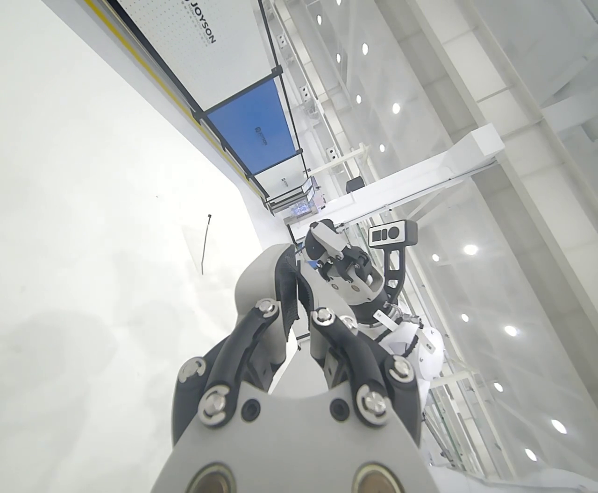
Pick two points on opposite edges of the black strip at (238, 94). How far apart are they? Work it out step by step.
Actual size ≈ 79.6 cm
Edge pixels: (207, 114), (281, 68)
Size in the image = sqrt((281 - 207)^2 + (114 - 68)^2) = 87 px
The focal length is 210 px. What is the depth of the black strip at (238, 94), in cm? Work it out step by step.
Distance from the camera = focal length * actual size / size in the image = 210 * 79.6 / 87 = 192.1 cm
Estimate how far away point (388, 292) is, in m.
0.288
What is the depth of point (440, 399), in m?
4.347
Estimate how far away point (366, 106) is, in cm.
427.0
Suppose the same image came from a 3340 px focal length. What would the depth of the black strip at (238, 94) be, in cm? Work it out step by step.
Distance from the camera = focal length * actual size / size in the image = 3340 * 79.6 / 87 = 3055.9 cm
